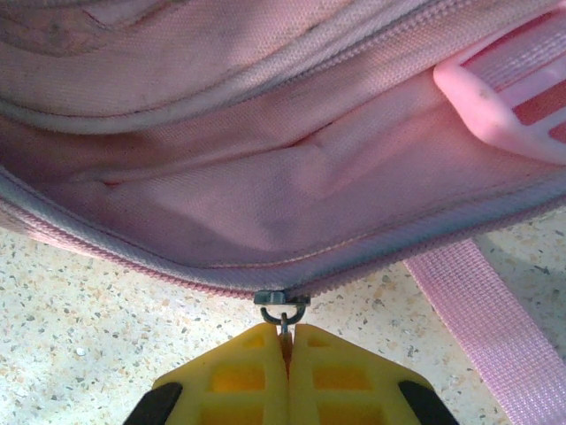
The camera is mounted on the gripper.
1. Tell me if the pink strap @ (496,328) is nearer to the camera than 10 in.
yes
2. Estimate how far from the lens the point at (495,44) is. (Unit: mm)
99 mm
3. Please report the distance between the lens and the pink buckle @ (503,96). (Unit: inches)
3.9 in
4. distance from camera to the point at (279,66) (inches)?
4.0 in
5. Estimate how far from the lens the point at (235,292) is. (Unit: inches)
4.4 in
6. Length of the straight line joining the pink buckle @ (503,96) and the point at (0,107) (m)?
0.159 m
